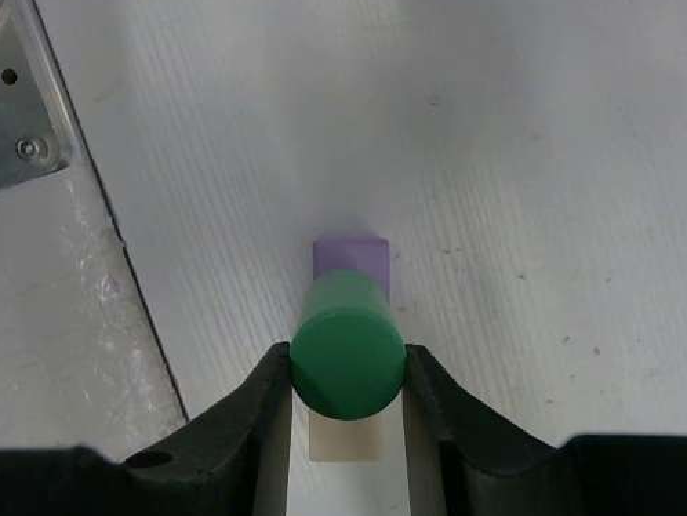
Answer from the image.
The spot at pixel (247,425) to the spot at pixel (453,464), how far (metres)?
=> 0.036 metres
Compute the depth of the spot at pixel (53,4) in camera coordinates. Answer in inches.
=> 8.9 inches
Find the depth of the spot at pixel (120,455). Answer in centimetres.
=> 23.5 centimetres
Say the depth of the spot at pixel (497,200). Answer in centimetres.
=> 23.8 centimetres
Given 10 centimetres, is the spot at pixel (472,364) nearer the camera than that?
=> no
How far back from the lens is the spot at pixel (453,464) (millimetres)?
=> 67 millimetres
